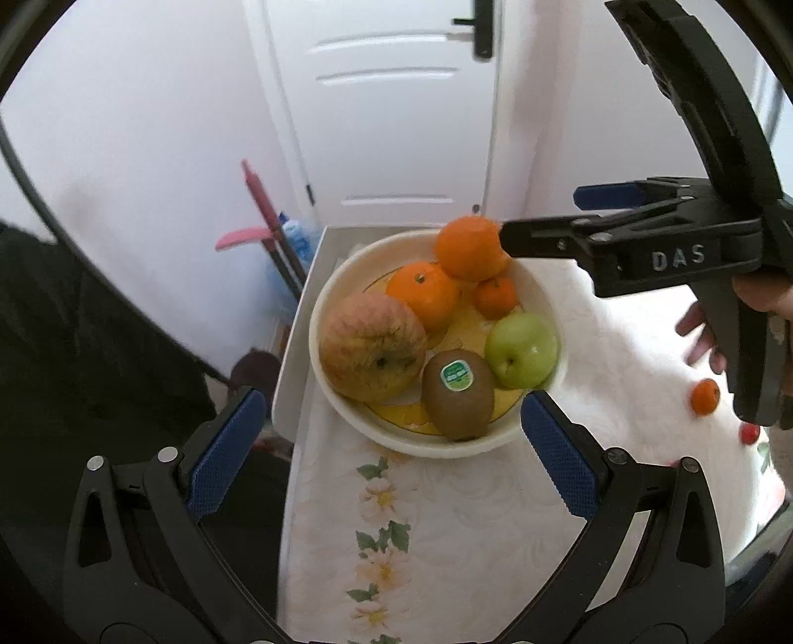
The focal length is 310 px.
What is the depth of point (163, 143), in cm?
44.8
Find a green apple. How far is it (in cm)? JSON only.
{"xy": [521, 347], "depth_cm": 18.3}
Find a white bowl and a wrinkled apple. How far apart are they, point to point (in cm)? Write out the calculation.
White bowl: pixel (395, 251), depth ≈ 27.5 cm
Wrinkled apple: pixel (372, 341), depth ≈ 16.8 cm
Difference in the image plane ≈ 6.9 cm
Depth difference = 27.5 - 16.8 = 10.7 cm
Distance = sqrt(difference in the image plane^2 + depth difference^2) = sqrt(6.9^2 + 10.7^2) = 12.7 cm
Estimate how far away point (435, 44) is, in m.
0.694
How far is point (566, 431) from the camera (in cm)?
7.6
